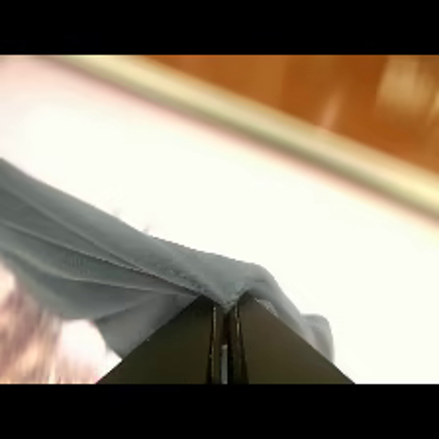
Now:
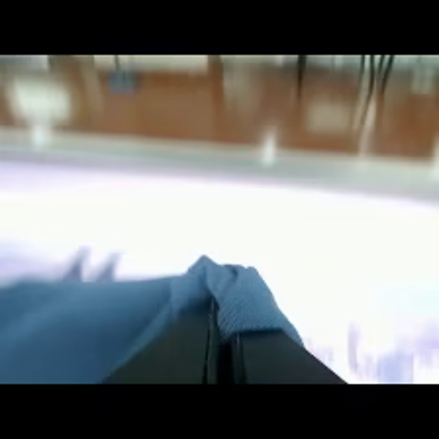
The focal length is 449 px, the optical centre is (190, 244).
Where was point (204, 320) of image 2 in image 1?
on the gripper
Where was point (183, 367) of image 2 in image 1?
on the gripper
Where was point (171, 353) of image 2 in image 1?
on the gripper
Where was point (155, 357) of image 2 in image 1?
on the gripper
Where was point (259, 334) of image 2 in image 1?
on the gripper
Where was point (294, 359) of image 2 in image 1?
on the gripper
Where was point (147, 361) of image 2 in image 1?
on the gripper
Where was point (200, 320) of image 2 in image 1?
on the gripper
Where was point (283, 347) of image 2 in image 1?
on the gripper
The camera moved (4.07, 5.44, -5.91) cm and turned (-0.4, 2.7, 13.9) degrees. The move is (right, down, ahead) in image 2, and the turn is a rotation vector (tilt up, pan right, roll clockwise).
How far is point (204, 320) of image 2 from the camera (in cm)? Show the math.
In image 1: it moves with the camera, so can't triangulate
Depth by eye ≈ 14.1 cm
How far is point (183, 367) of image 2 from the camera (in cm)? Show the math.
In image 1: it moves with the camera, so can't triangulate
Depth by eye ≈ 11.0 cm
